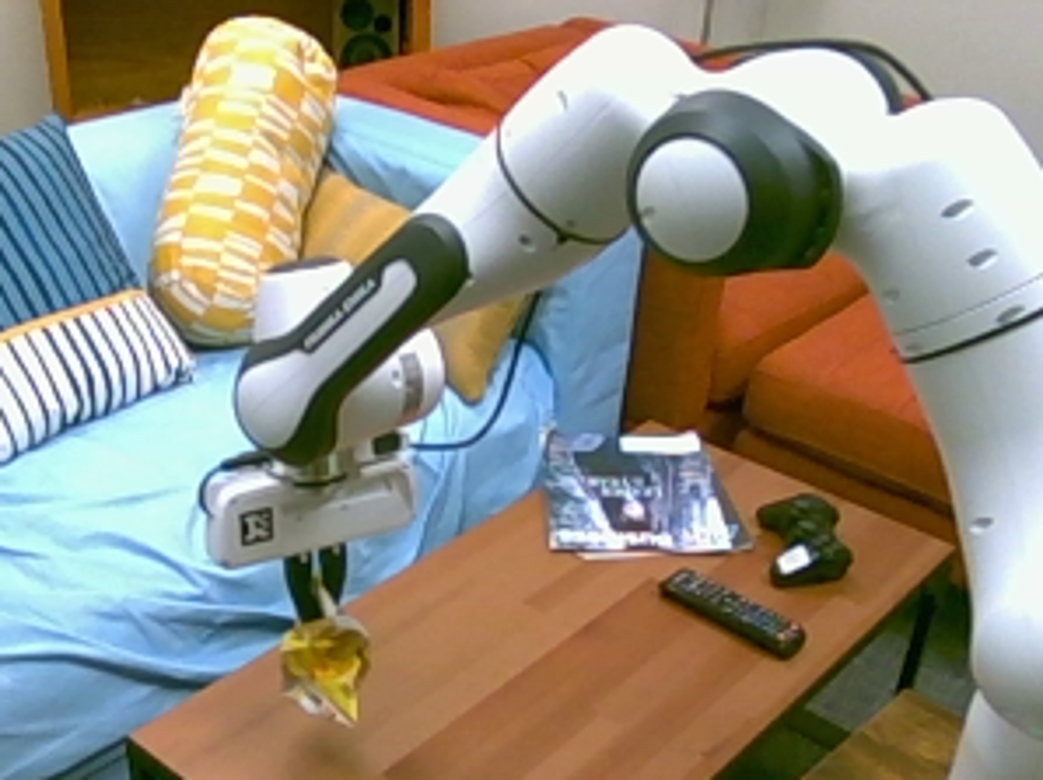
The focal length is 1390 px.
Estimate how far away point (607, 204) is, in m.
0.882
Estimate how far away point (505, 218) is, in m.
0.917
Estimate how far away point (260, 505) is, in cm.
120.1
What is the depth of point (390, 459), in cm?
123.9
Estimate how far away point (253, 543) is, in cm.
120.8
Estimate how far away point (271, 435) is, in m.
1.045
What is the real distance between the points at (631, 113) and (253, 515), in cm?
50.5
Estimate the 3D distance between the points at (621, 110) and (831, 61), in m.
0.122
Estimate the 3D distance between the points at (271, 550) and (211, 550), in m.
0.053
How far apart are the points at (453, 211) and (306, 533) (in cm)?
38.5
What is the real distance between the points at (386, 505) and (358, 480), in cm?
3.9
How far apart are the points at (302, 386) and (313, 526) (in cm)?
23.5
